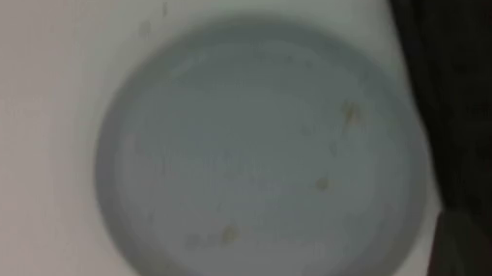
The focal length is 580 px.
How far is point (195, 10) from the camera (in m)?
0.372
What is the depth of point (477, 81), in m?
0.350
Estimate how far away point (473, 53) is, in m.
0.358
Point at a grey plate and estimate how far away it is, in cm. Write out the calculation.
Pixel: (261, 169)
Endpoints: (140, 272), (383, 78)
Size in the image = √((383 - 140)² + (272 - 78)²) = 311 px
Actual size ≈ 18.0 cm
Depth = focal length × actual size / size in the image = 580 × 18.0 / 311 = 33.6 cm
